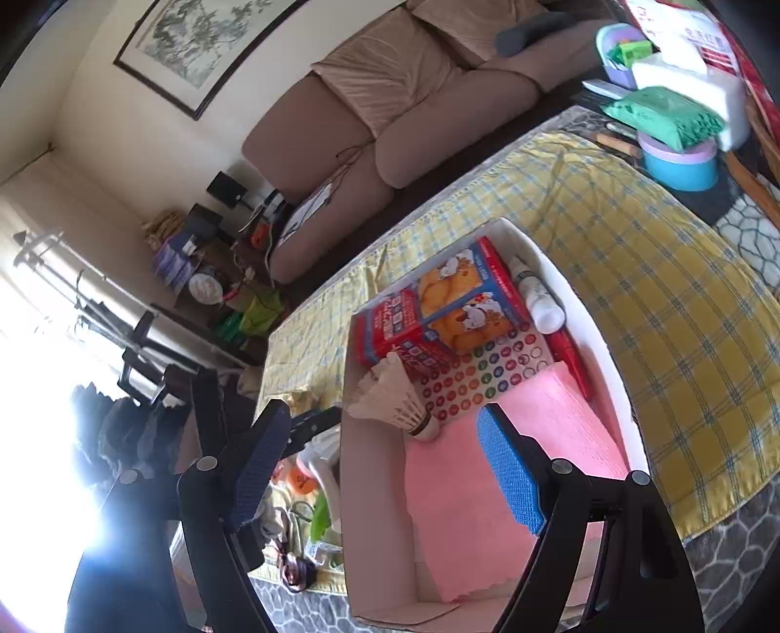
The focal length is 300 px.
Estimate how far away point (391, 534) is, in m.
0.21
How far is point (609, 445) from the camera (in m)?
0.13
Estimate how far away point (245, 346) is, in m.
1.58
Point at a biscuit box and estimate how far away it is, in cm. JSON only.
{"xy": [464, 302], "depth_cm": 23.4}
